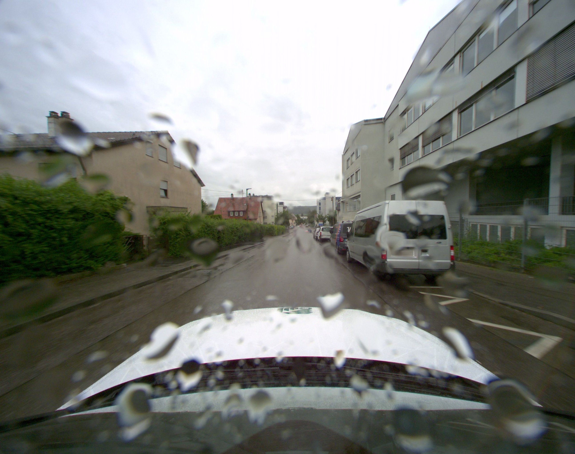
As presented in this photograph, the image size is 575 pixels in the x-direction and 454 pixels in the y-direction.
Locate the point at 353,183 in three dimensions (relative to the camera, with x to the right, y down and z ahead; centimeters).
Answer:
(988, -658, 3409)

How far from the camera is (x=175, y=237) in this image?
10.9m

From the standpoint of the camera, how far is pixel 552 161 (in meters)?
9.94

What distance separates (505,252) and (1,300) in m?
13.6

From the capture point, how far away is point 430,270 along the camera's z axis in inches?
221

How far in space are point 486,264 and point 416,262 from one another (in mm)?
4202

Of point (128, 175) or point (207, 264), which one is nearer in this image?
point (207, 264)

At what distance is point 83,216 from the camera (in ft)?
19.7

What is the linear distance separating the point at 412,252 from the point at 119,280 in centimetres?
811

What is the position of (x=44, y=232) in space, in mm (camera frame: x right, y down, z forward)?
(-5881, 153, 5112)

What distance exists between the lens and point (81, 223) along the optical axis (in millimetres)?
6059

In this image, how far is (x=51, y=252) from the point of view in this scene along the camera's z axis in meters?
5.45

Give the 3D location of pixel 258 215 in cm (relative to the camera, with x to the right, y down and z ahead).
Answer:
(-775, -231, 4973)

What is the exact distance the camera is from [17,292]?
15.7 ft

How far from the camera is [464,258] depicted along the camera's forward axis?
869 cm

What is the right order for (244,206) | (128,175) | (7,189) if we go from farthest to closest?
(244,206) → (128,175) → (7,189)

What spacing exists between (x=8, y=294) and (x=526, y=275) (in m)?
13.0

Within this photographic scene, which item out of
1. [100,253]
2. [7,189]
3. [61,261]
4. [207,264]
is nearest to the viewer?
[7,189]

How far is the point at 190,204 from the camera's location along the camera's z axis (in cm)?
2024

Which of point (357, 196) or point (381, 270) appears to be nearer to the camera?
point (381, 270)

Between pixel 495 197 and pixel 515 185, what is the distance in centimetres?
155

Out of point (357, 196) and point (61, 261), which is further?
point (357, 196)

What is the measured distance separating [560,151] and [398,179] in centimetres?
1337
